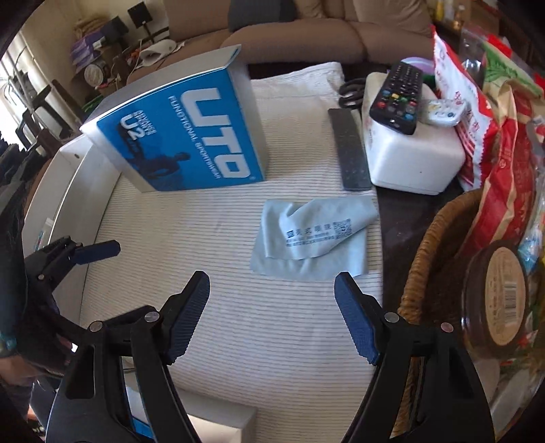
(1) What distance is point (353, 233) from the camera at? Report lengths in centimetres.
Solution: 24.5cm
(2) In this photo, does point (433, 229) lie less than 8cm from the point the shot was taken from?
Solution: no
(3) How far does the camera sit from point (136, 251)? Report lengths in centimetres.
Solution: 28.6cm
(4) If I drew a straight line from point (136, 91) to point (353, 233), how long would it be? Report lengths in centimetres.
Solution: 32.3cm
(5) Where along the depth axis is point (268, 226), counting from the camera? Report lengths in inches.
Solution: 10.6in
